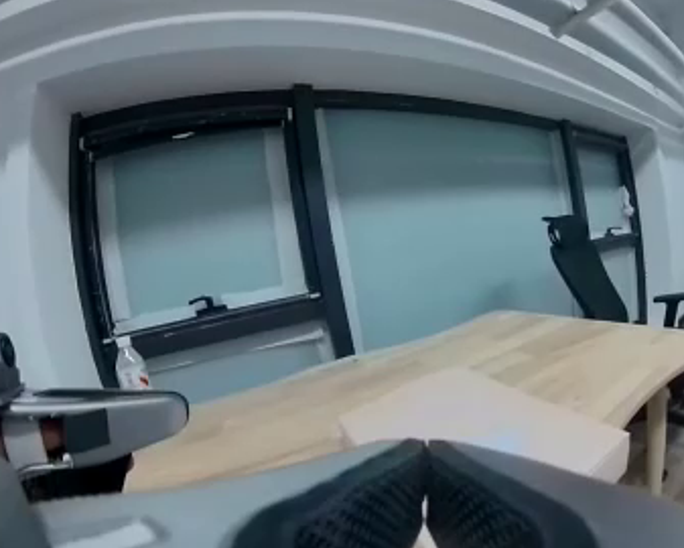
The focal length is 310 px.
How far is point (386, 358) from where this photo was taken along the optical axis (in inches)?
34.33

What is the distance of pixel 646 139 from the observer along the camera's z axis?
1634 millimetres

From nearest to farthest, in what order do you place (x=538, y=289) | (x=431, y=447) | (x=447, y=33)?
(x=431, y=447) < (x=447, y=33) < (x=538, y=289)

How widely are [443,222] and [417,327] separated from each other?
54.4 centimetres

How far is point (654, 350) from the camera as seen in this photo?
42.3 centimetres

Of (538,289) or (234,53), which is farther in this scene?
(538,289)

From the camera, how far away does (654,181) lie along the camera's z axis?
163.2 centimetres

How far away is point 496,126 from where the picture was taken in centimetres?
156.7

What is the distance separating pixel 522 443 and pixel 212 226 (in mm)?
1250

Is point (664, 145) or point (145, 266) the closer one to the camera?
point (145, 266)

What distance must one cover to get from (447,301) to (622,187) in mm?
2078

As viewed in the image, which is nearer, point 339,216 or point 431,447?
point 431,447

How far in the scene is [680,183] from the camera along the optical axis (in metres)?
1.709

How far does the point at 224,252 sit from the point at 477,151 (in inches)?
54.03

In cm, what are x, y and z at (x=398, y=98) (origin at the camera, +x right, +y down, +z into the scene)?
(23.8, -85.2, 136.4)

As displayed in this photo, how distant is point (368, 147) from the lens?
138.0cm

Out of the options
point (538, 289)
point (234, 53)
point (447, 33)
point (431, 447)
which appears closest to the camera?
point (431, 447)

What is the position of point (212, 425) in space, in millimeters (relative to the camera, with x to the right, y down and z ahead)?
(-307, 332, 657)

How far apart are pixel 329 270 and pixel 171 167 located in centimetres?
76.0

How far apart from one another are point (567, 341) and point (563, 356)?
0.094m

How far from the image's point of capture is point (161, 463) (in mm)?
514

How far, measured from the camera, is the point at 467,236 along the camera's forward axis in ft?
4.898

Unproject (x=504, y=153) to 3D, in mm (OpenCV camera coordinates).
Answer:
(920, -736, 1574)
